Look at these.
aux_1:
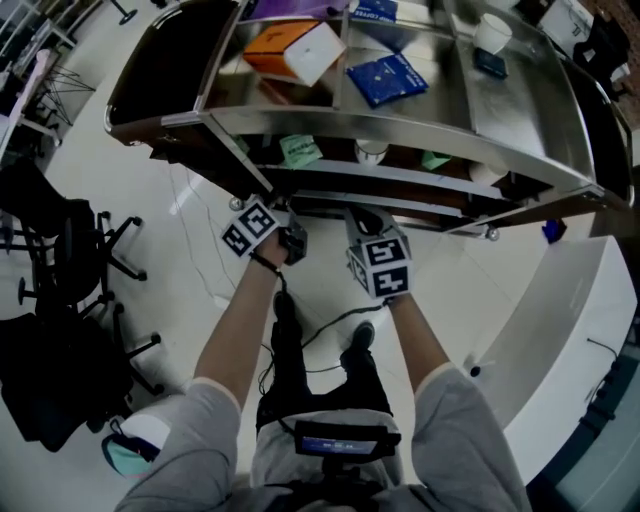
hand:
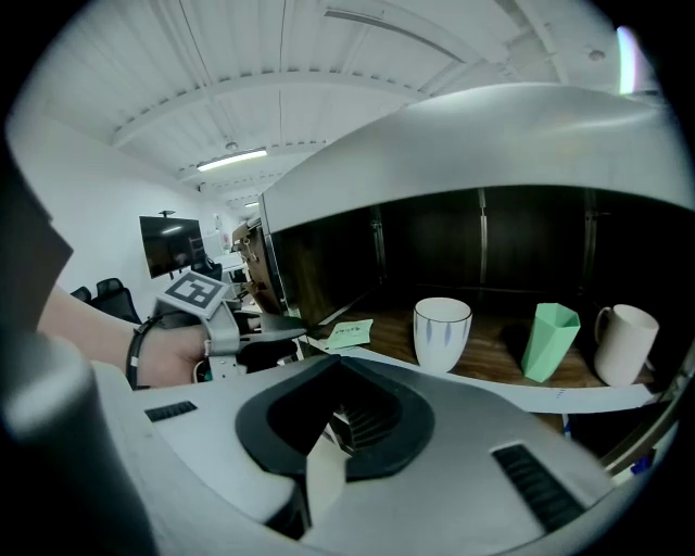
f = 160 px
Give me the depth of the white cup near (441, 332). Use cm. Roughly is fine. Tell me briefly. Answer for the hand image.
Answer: I'd estimate 17 centimeters.
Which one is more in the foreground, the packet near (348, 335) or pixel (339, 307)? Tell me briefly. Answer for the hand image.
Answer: It looks like the packet near (348, 335) is nearer.
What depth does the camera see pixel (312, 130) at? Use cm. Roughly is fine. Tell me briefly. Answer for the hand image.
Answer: 223 centimeters from the camera.
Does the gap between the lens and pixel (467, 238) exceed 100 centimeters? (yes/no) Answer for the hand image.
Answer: no
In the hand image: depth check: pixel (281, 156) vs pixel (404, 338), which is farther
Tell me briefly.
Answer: Pixel (281, 156) is the farther one.
